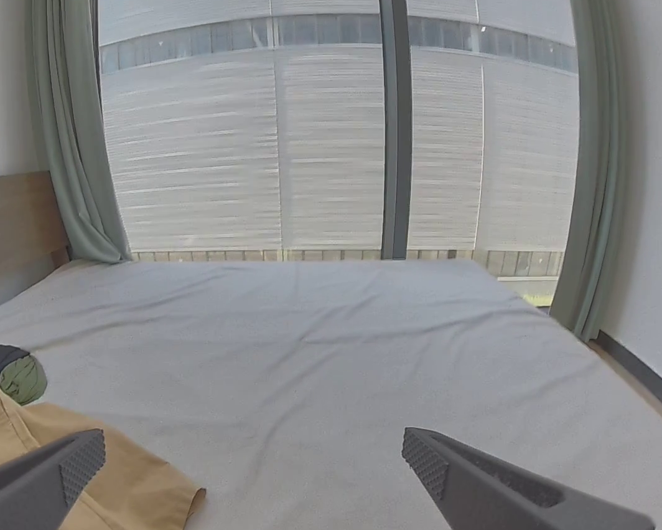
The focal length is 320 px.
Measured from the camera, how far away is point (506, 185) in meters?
1.463

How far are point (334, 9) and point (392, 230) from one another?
1.048 metres

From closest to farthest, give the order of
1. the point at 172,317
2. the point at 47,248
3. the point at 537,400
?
the point at 537,400 → the point at 172,317 → the point at 47,248

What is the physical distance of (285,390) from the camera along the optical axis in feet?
1.972

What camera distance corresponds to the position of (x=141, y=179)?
133.5 centimetres

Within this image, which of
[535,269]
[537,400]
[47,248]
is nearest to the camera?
[537,400]

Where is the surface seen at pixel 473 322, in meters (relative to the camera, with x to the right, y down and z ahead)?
(0.414, 0.160, 0.914)

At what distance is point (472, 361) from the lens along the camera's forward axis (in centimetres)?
72.5

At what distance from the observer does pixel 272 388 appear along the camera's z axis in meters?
0.604

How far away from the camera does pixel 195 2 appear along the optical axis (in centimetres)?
115.0

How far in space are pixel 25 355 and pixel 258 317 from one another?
630 mm

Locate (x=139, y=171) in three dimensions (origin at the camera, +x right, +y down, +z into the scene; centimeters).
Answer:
(-89.1, -45.7, 132.2)

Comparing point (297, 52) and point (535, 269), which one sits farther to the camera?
point (535, 269)

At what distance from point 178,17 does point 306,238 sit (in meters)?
1.228

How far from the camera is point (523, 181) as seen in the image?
146.3 cm

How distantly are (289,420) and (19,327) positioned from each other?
0.863 m

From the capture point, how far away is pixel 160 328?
0.785m

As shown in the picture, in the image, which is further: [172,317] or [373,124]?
[373,124]

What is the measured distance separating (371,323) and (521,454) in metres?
0.497

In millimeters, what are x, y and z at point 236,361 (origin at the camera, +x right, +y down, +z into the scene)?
(-205, 217, 682)

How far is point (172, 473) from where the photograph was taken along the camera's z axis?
0.361m

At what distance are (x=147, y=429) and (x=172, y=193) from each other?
120.1cm

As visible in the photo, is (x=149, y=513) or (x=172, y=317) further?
(x=172, y=317)
